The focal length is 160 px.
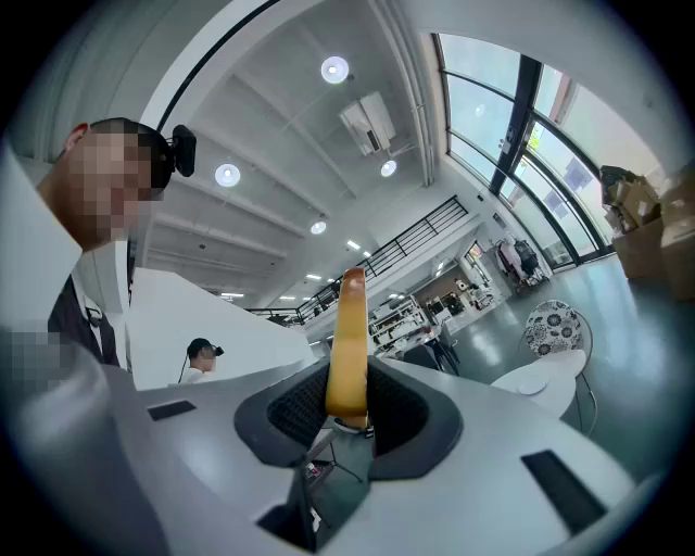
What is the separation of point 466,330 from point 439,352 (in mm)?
2384

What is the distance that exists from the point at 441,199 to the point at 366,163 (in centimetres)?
290.7

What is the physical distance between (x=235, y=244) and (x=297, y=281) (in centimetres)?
318.1

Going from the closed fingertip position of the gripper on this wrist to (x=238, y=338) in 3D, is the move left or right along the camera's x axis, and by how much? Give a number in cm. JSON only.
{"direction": "left", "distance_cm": 220.6}

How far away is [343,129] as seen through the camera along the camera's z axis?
12.200 feet

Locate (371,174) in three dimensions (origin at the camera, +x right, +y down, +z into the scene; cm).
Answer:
(86.5, -377.2, 543.6)

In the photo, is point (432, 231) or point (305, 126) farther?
point (432, 231)

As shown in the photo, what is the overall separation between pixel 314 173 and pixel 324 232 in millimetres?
2719

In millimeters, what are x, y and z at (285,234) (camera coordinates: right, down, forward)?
(-2668, -1816, 6571)

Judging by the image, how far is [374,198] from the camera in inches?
241.78

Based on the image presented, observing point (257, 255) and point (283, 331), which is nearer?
point (283, 331)

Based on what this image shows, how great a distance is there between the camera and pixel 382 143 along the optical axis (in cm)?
367.6

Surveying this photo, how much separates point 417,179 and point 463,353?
5910 millimetres

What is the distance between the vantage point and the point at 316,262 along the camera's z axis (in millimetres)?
7183

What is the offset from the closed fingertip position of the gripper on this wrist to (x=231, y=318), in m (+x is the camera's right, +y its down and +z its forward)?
(-2.438, 0.823, 2.877)

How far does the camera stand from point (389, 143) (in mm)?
3750

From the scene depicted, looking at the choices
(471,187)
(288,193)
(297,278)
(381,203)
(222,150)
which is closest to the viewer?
(222,150)

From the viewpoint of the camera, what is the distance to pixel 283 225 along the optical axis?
19.454ft

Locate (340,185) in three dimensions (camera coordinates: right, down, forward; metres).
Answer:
(-0.288, -3.355, 5.544)

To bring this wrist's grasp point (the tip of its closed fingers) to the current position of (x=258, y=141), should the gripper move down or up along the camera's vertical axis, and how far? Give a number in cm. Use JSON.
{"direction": "up", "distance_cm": 350.3}

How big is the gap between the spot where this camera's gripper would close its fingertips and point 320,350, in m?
9.435

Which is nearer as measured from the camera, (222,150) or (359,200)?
(222,150)

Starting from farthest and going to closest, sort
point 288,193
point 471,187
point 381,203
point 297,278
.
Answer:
point 297,278 → point 381,203 → point 288,193 → point 471,187

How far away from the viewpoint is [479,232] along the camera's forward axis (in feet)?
15.794

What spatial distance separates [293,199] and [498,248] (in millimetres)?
6478

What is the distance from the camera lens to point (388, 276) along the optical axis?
5.367m

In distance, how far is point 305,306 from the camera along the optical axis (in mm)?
7868
